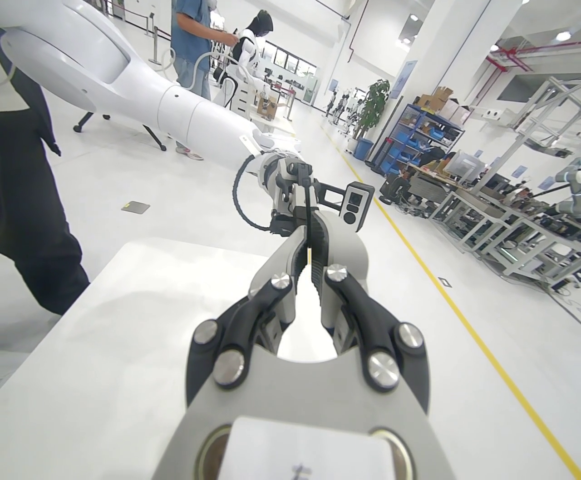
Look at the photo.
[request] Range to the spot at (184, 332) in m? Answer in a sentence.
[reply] The camera is separated from the spot at (184, 332) by 0.4 metres.
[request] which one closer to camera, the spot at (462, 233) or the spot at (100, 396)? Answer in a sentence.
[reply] Out of the spot at (462, 233) and the spot at (100, 396), closest to the camera is the spot at (100, 396).
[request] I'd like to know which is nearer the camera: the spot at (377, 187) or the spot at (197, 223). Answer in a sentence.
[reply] Comparing the spot at (377, 187) with the spot at (197, 223), the nearer to the camera is the spot at (197, 223).
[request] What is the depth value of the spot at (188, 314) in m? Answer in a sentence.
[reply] In camera coordinates, the spot at (188, 314) has a depth of 0.4 metres.
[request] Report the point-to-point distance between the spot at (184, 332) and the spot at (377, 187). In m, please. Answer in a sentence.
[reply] From the spot at (184, 332) to the spot at (377, 187) it is 4.1 metres.
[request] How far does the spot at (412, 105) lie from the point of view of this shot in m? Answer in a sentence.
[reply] The distance from the camera to the spot at (412, 105) is 4.2 metres.
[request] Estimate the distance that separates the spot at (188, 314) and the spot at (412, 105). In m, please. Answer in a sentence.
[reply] Measured in 3D, the distance from the spot at (188, 314) to the spot at (412, 105) is 5.3 metres.
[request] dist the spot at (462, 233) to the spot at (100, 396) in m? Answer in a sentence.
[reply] Going straight from the spot at (462, 233) to the spot at (100, 396) covers 4.4 metres.
